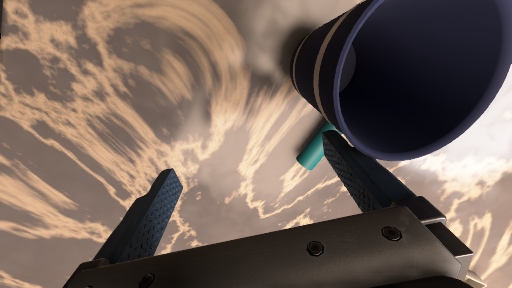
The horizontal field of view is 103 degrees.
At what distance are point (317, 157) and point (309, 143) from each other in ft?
0.054

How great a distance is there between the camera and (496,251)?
0.332 meters

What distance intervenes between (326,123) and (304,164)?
0.048 meters

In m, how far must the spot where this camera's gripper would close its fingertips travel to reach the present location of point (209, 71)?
0.096

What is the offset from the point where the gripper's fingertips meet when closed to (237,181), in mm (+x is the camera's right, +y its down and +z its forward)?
(-17, 32, 94)

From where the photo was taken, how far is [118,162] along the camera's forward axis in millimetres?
229

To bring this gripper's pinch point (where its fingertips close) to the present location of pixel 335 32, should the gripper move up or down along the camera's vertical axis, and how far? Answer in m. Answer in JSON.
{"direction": "up", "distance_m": 0.066}

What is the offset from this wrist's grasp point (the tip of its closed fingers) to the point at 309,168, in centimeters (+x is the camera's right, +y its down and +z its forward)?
(6.2, 1.3, 6.4)

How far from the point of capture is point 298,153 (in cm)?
23.4

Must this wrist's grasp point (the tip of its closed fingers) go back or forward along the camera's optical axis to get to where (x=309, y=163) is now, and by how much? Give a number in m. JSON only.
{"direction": "forward", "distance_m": 0.061}

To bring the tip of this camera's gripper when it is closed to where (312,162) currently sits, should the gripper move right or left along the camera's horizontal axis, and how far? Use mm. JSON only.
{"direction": "right", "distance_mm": 64}

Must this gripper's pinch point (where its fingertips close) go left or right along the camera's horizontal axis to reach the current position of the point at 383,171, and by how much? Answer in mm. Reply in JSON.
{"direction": "right", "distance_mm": 64}

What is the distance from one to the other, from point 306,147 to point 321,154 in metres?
0.017

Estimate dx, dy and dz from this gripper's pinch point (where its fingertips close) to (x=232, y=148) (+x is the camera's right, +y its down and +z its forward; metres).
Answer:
(-0.020, -0.008, 0.073)

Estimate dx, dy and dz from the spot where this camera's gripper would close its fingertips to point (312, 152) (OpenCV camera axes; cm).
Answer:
(6.3, -0.4, 5.7)

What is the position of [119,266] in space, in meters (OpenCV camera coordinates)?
(-0.045, 0.041, 0.069)

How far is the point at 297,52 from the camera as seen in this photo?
0.531 ft

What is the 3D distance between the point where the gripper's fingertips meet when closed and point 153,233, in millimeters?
75

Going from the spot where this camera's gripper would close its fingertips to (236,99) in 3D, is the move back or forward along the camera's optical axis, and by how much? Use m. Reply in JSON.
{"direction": "forward", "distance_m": 0.050}

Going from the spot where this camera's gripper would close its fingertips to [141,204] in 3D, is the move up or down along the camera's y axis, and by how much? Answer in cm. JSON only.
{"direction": "down", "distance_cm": 2.2}
